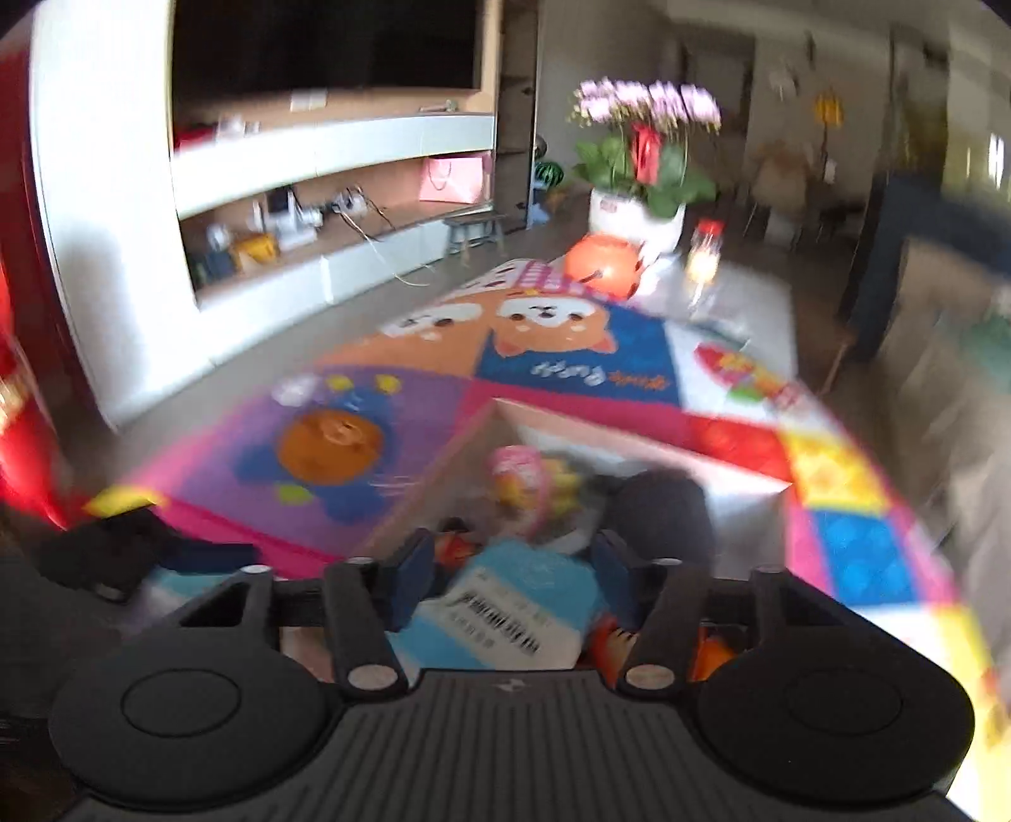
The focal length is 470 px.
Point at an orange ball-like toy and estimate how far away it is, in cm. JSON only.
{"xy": [606, 266], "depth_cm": 81.5}
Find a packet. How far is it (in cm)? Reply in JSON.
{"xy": [519, 607], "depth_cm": 19.7}
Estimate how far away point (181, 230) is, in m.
1.162
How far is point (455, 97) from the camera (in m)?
1.925
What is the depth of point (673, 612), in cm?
7.4
